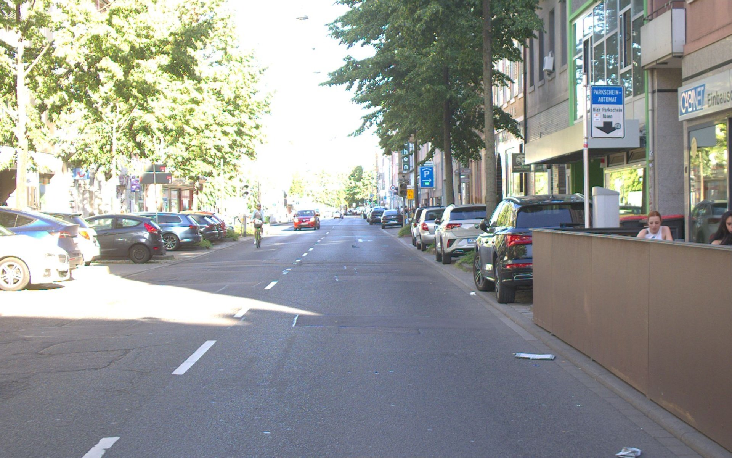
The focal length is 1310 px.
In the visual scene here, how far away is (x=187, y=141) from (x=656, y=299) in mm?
43242

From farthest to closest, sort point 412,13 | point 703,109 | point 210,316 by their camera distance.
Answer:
point 412,13
point 703,109
point 210,316

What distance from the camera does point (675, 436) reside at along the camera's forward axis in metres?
8.92

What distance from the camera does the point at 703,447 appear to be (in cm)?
846

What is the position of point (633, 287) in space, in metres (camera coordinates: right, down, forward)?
(2.32, 0.54, 11.23)

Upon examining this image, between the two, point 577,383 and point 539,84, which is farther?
point 539,84

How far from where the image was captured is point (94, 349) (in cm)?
1393

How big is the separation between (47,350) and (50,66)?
1859cm

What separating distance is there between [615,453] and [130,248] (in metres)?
31.6

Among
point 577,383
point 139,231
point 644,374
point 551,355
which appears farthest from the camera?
point 139,231

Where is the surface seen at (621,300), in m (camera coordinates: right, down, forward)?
(2.32, 0.68, 11.77)

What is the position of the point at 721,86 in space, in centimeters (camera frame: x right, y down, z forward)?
(636, -243, 2326)

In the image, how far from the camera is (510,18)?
3187 cm

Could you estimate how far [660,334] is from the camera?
10.0 m

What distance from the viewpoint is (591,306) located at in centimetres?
1327

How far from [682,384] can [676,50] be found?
1775 centimetres

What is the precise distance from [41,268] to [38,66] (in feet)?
30.1

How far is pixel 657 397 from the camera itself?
10.3 m

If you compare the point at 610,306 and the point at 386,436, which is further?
the point at 610,306

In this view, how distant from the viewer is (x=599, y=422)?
30.7 feet

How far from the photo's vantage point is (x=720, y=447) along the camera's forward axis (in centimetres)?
825

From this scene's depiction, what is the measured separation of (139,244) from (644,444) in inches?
1232

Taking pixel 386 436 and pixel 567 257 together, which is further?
pixel 567 257
